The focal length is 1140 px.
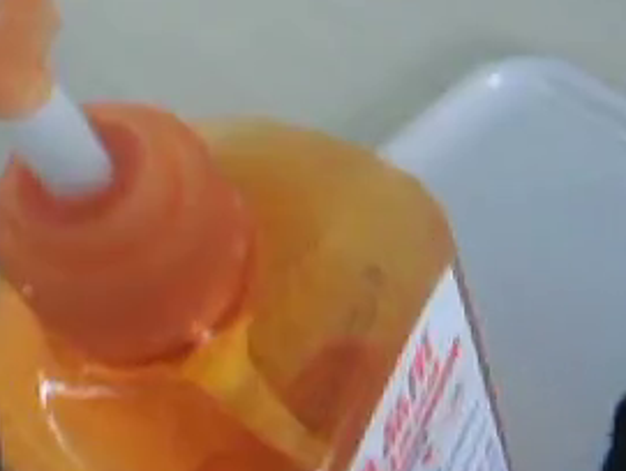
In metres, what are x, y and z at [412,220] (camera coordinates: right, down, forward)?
(0.018, -0.003, 0.204)

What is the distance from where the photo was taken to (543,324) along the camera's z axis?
1.300 ft

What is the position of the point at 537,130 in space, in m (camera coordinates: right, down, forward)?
(0.088, -0.041, 0.444)

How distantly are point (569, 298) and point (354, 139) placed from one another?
11.2cm

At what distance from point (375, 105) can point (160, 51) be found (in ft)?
0.356

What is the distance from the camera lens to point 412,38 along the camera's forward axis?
0.485m

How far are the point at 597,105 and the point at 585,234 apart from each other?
0.060 meters

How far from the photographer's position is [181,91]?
0.494 metres

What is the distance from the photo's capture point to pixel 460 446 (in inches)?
9.71

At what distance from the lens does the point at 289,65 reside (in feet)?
1.608

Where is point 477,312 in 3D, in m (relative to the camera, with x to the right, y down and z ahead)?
(0.058, 0.027, 0.404)

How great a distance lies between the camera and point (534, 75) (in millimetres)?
458

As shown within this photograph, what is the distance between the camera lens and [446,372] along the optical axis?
0.718ft

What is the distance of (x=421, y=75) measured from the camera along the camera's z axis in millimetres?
472

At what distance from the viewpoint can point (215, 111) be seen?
0.483 metres
